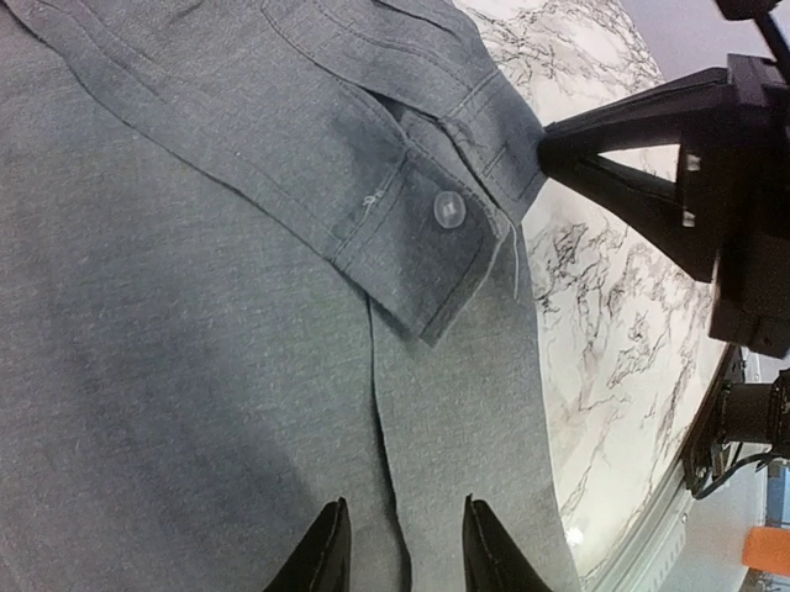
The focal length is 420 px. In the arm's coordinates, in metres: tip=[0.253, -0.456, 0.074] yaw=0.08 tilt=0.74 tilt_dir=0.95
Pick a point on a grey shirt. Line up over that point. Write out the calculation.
Grey shirt: at (253, 336)
Spot straight below the gripper: (326, 466)
Offset right in the picture: about -0.025 m
Offset up in the picture: about 0.047 m
Picture right, in the arm's axes = (cos(yaw), sin(yaw)) = (cos(0.08), sin(0.08)) = (0.997, 0.080)
Picture up, in the arm's axes = (-sin(yaw), cos(yaw)) = (-0.080, 0.997)
Move = offset right * picture right + offset up * picture up = -0.025 * (0.997, 0.080) + 0.047 * (-0.080, 0.997) = (-0.029, 0.045) m
New position = tip + move = (0.253, -0.456) + (-0.029, 0.045) = (0.224, -0.411) m
Length of the move = sqrt((-0.029)^2 + 0.045^2) = 0.054 m
Lined up already (within 0.02 m)? 0.054 >= 0.02, so no
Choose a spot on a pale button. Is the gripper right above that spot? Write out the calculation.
Pale button: at (448, 204)
Spot straight below the gripper: (326, 466)
Offset right in the picture: about 0.039 m
Offset up in the picture: about 0.096 m
Picture right, in the arm's axes = (cos(yaw), sin(yaw)) = (cos(0.08), sin(0.08)) = (0.997, 0.080)
Picture up, in the arm's axes = (-sin(yaw), cos(yaw)) = (-0.080, 0.997)
Move = offset right * picture right + offset up * picture up = 0.039 * (0.997, 0.080) + 0.096 * (-0.080, 0.997) = (0.031, 0.099) m
New position = tip + move = (0.253, -0.456) + (0.031, 0.099) = (0.284, -0.357) m
Length of the move = sqrt(0.031^2 + 0.099^2) = 0.104 m
Lined up (within 0.02 m)? 0.104 >= 0.02, so no
